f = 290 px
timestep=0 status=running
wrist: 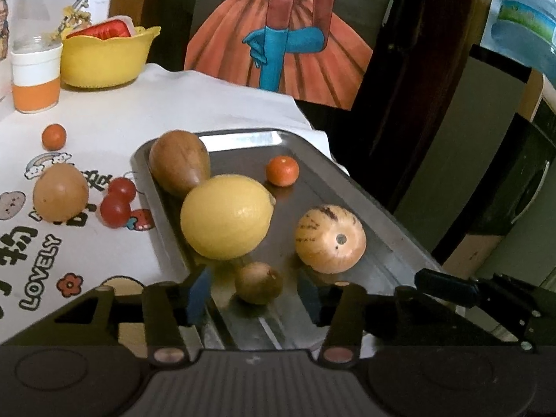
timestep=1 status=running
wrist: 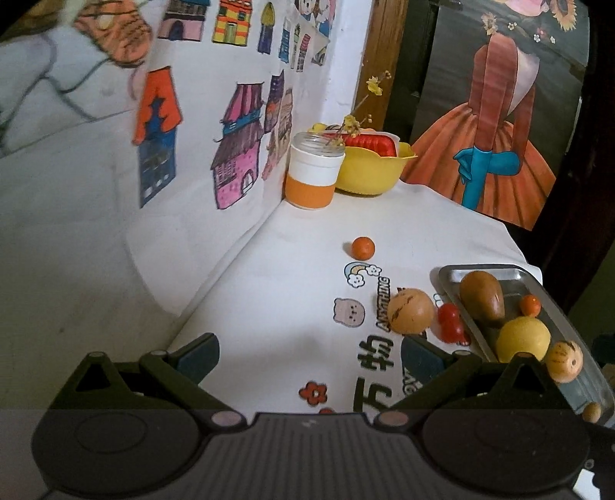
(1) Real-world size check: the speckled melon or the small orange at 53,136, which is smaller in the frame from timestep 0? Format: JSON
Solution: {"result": "small orange"}
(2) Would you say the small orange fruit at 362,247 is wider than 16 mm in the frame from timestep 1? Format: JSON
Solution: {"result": true}
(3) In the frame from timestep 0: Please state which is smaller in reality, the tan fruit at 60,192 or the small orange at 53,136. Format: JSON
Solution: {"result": "small orange"}
